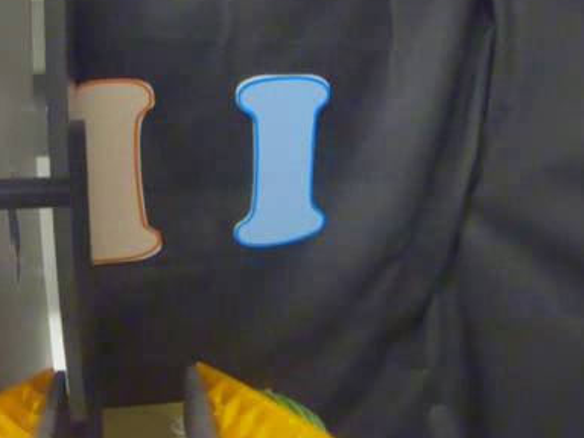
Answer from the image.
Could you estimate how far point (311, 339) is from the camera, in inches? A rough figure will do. 31in
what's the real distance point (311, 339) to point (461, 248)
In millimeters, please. 321mm
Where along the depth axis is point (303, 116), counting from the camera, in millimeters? 645mm
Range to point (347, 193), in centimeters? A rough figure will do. 71cm
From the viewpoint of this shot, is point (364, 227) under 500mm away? no
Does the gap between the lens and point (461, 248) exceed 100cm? no
